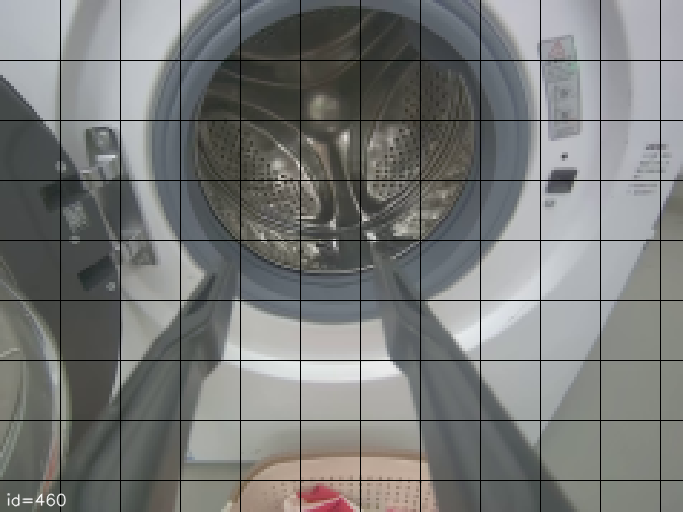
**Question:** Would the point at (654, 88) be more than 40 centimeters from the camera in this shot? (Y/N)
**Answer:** N

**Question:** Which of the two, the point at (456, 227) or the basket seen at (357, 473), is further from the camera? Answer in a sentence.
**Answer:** Of the pair the point at (456, 227) and the basket seen at (357, 473), the one farther out is the basket seen at (357, 473).

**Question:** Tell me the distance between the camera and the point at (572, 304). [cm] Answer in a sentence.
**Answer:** In this image, the depth of the point at (572, 304) is roughly 39.8 centimeters.

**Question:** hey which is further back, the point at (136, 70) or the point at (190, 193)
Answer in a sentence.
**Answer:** As for the point at (136, 70) and the point at (190, 193), the farther away is the point at (190, 193).

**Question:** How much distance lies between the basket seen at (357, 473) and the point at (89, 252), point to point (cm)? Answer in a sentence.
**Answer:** As the crow flies, the basket seen at (357, 473) to the point at (89, 252) is 41.8 centimeters.

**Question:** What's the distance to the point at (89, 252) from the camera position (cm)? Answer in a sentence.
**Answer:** The depth at the point at (89, 252) is 27.6 centimeters.

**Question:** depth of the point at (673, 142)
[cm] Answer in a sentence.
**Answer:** Seen from the camera, the point at (673, 142) lies at a depth of 30.4 centimeters.

